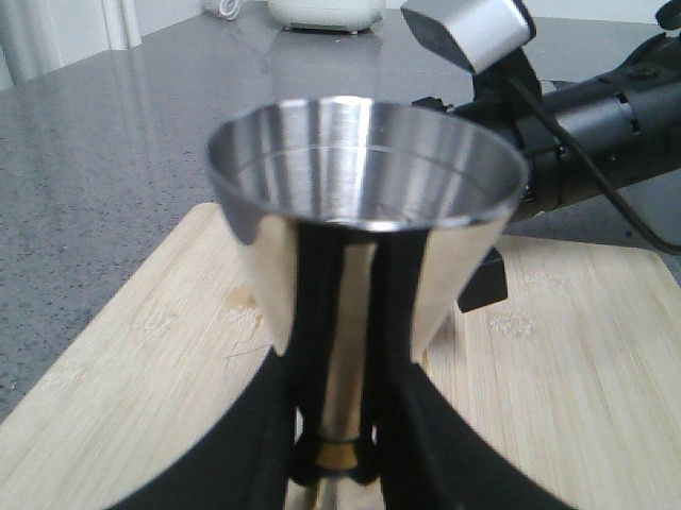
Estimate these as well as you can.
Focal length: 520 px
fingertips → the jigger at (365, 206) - 4.1 cm
